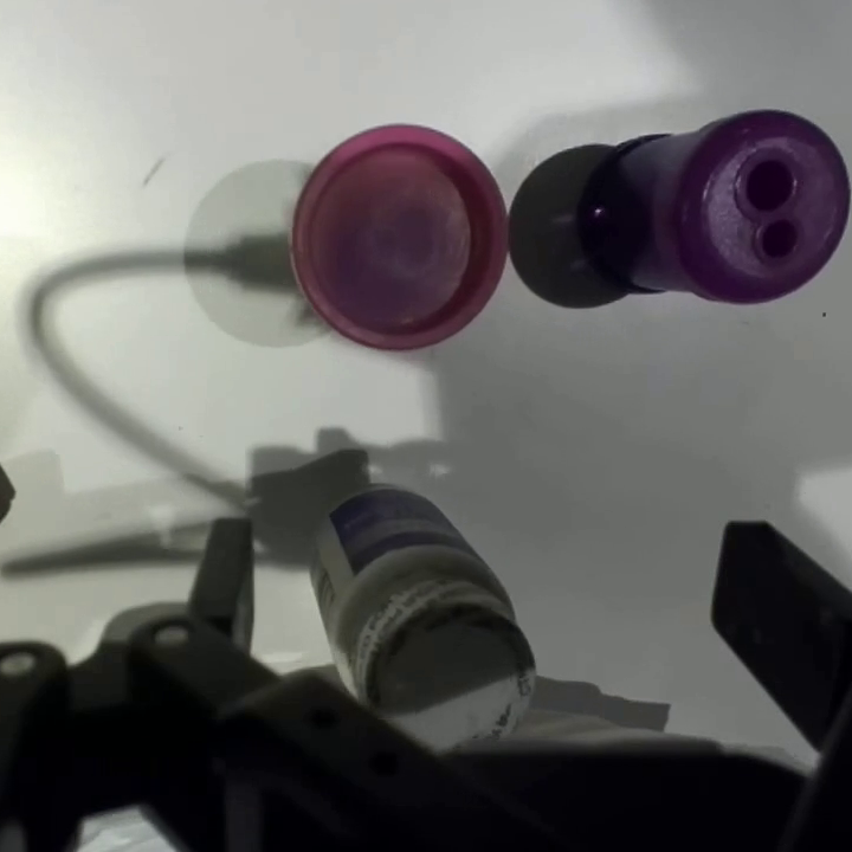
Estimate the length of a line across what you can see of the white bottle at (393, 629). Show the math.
Real span: about 4.4 cm
Opposite edges: (333, 660), (497, 578)
Span in pixels = sqrt((497 - 333)^2 + (660 - 578)^2) = 183 px
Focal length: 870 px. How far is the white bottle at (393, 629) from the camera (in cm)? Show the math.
Depth = focal length * real span / span in pixels = 870 * 4.4 / 183 = 20.9 cm
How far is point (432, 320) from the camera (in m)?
0.206
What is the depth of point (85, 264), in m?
0.245
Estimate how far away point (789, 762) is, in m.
0.317
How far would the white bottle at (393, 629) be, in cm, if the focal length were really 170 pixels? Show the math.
Depth = focal length * real span / span in pixels = 170 * 4.4 / 183 = 4.1 cm
